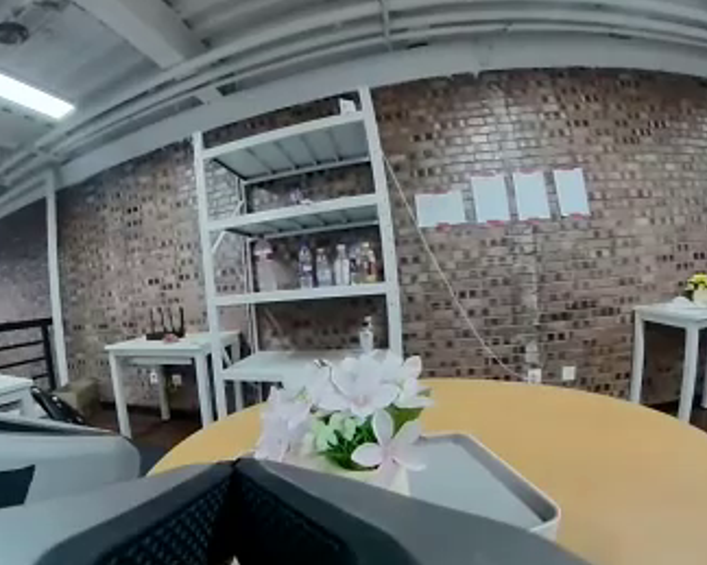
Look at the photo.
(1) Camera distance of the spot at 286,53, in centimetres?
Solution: Estimated at 189.7 cm.
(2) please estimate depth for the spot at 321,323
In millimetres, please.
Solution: It's about 2214 mm away.
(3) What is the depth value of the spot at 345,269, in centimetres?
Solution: Maybe 165.6 cm.
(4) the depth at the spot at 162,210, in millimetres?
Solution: Its depth is about 2332 mm.
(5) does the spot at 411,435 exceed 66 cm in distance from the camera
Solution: no
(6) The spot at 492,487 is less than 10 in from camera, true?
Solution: no
